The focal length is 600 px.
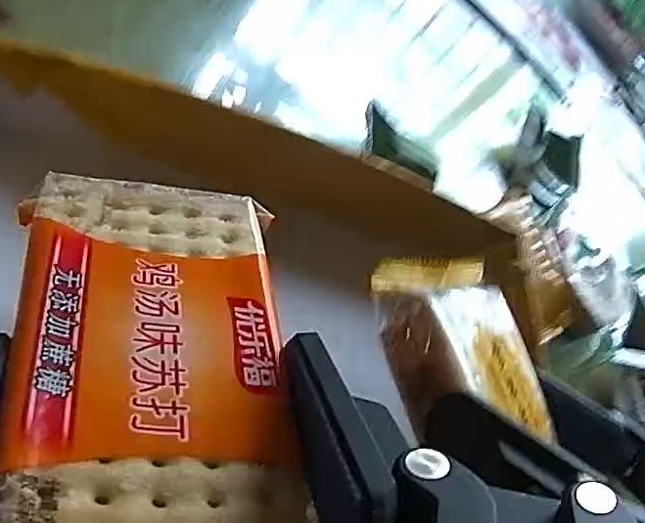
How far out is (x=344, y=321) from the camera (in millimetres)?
230

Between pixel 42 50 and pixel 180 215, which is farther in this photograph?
pixel 42 50

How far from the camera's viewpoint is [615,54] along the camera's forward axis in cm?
62.9

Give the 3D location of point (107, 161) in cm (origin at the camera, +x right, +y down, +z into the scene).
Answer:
(-7.2, -3.3, 19.0)

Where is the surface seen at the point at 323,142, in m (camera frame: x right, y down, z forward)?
(0.001, -0.041, 0.206)

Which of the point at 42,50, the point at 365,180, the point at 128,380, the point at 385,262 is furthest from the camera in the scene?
the point at 385,262

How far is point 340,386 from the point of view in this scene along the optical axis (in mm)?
101

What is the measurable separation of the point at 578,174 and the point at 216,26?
0.26m

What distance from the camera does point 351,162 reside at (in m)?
0.21

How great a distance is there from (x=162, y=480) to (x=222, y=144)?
5.31 inches

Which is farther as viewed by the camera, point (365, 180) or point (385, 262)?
point (385, 262)

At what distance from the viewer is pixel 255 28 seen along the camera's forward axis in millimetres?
315

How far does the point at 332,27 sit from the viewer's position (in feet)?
1.15

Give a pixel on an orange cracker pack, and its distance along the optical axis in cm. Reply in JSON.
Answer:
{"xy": [145, 335], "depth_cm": 10.7}

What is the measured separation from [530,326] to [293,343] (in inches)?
6.15

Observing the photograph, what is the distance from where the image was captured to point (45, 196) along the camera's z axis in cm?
12.6

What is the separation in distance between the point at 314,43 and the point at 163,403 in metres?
0.28

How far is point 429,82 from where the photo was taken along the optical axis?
37.5cm
